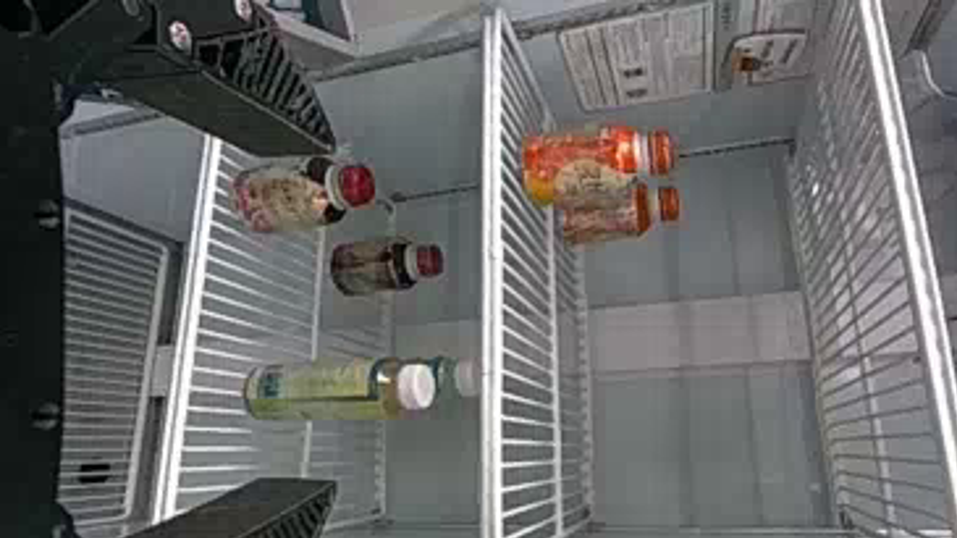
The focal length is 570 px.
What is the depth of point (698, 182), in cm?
75.5
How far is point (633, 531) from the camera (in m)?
0.662
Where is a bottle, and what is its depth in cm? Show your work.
Position in the image: (357, 389)
Edge pixels: (339, 363), (339, 418)
Span in the image = 418 − 363 = 55 px
Physical span ≈ 5.1 cm
Depth = focal length × physical span ÷ span in the image = 570 × 5.1 ÷ 55 = 52.9 cm
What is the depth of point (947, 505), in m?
0.327
